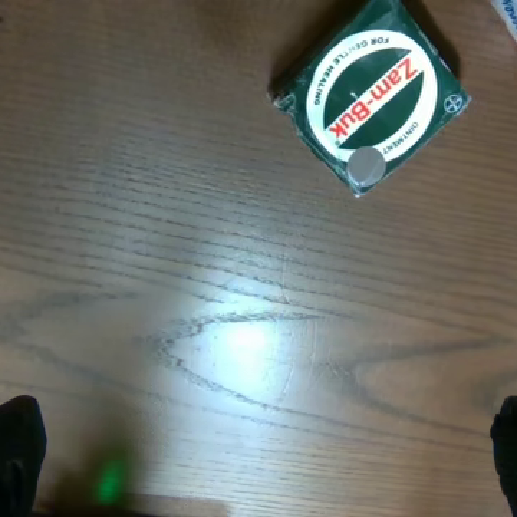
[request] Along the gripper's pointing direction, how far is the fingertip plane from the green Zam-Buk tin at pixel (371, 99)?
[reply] Approx. 0.136 m.
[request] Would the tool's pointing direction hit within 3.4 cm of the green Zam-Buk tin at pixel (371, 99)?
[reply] No.
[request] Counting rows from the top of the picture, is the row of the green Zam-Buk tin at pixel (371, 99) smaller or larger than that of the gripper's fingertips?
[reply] Smaller.
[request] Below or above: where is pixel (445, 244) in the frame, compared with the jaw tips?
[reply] Above.
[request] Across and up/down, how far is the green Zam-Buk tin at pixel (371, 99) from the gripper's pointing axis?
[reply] Right by 0.045 m, then up by 0.046 m.
